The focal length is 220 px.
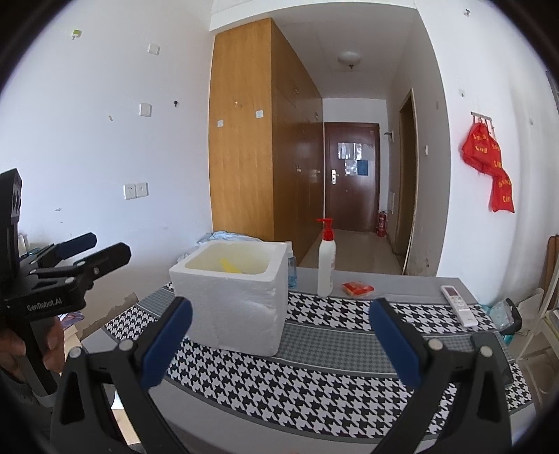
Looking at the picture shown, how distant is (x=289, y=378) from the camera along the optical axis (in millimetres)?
291

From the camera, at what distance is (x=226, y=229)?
1.81 meters

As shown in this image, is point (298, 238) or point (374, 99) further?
point (374, 99)

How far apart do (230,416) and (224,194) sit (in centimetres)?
167.2

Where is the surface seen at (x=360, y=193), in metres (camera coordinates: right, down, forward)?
(1.470, -0.793, 3.655)

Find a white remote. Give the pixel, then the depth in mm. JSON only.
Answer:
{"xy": [458, 305], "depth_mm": 377}

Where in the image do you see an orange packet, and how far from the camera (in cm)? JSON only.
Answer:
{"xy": [357, 288], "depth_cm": 51.7}

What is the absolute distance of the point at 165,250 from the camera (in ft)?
4.40

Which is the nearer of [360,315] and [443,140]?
[360,315]

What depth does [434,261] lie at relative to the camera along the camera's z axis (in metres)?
1.27

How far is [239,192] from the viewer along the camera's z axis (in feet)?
5.49

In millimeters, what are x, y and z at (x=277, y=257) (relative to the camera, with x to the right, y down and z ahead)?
(-5, 35, 370)

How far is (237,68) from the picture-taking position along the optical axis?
1355 millimetres

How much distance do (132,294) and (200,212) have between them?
0.86m

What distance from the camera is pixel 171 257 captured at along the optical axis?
1.40 m

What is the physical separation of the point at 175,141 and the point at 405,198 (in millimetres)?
2639

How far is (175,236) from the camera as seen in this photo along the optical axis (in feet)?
4.68

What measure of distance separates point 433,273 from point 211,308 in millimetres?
1570

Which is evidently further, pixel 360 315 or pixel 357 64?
pixel 357 64

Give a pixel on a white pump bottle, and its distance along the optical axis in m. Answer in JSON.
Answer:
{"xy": [325, 258], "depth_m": 0.497}

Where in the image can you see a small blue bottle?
(291, 267)
